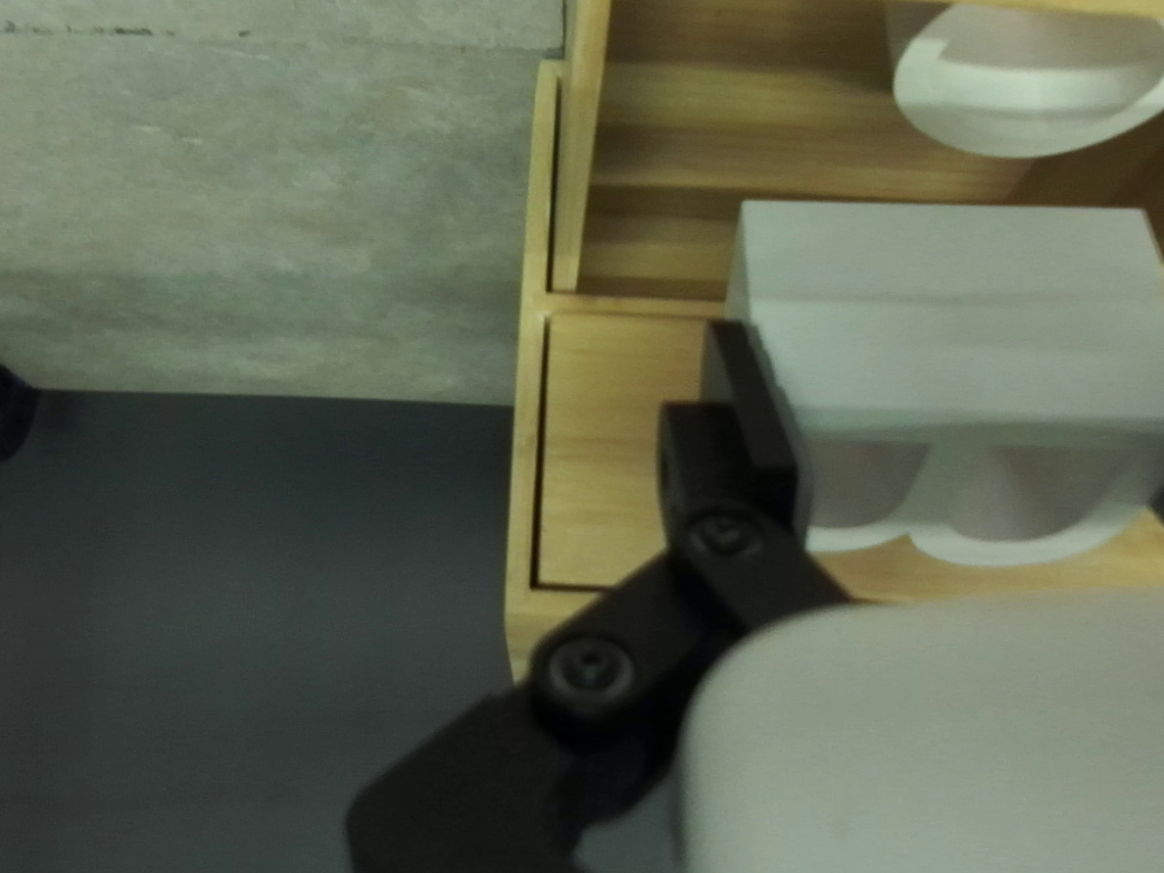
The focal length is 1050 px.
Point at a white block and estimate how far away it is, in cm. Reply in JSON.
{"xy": [970, 327], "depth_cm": 15.5}
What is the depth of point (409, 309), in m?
0.479
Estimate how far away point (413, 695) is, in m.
0.561
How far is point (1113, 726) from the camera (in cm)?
7.0
